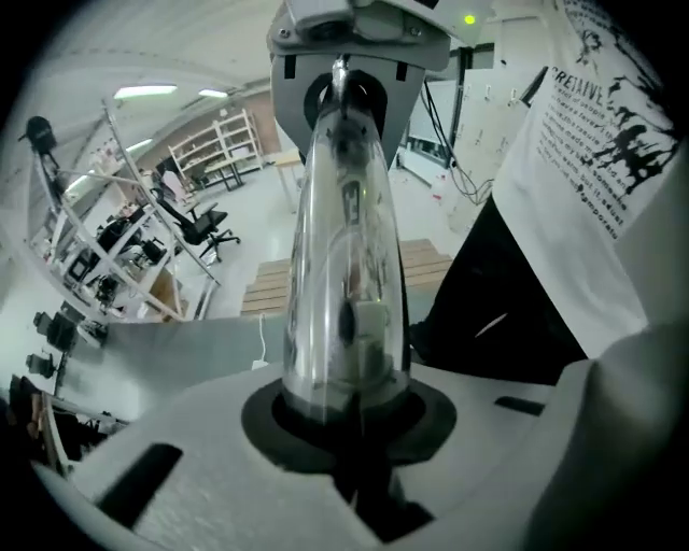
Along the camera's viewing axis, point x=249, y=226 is 2276 millimetres out.
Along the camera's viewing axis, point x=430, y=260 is 1305 millimetres out.
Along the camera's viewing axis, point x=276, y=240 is 1979 millimetres out.
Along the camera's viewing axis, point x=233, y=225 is 2375 millimetres out.
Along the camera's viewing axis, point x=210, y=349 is 821 millimetres out.
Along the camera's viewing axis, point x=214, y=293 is 1499 millimetres out.
